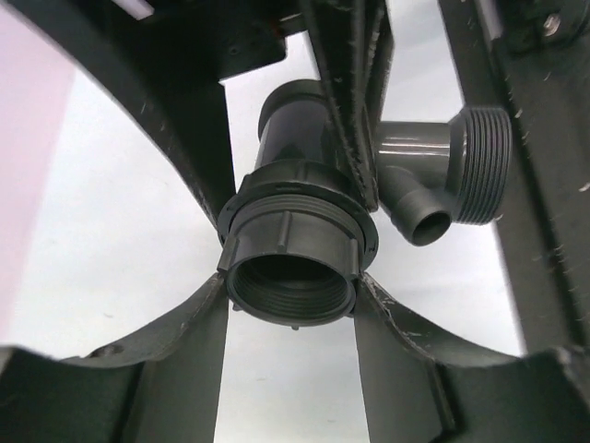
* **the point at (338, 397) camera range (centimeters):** 32.7
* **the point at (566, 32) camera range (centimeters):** 34.2
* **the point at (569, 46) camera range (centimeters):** 34.2
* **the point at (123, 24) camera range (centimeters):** 12.5
